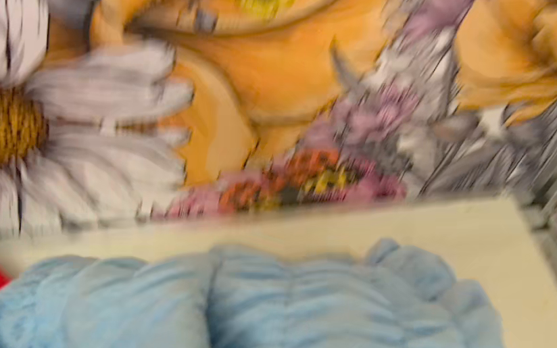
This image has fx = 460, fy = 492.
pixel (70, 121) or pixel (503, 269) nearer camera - pixel (70, 121)
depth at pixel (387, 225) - 47.6 cm
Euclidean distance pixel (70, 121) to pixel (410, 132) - 31.0 cm
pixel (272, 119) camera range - 40.9 cm
